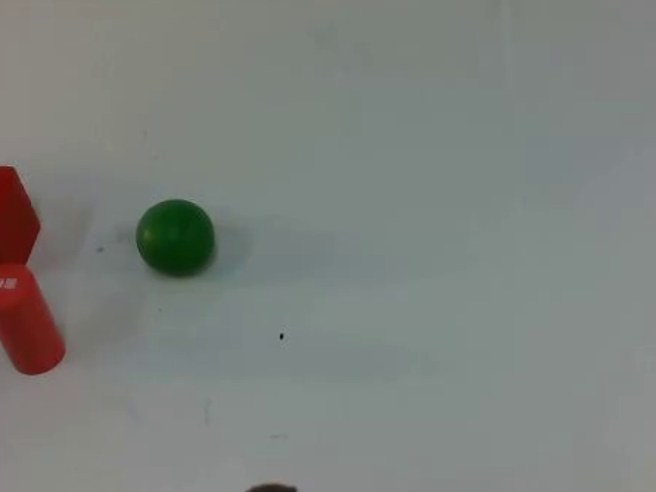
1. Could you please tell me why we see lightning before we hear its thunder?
Light travels much faster through air than sound does, so the flash reaches us first.
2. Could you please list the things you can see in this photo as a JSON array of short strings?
["green ball", "red cylinder", "red block", "dark rounded object at the bottom edge", "pale surface"]
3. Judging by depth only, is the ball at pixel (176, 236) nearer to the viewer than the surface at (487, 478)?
no
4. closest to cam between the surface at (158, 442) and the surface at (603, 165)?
the surface at (158, 442)
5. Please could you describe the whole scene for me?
A few brightly coloured objects rest on a pale, mostly empty surface, all towards the left side of the view. A green ball sits to the right of a red block and a red cylinder, both of which are near the left edge. There is also a tiny dark speck on the surface and part of a dark, rounded object at the bottom edge.
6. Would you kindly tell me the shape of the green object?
Round, like a ball
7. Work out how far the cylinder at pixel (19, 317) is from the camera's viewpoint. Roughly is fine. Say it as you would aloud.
forty-four centimetres
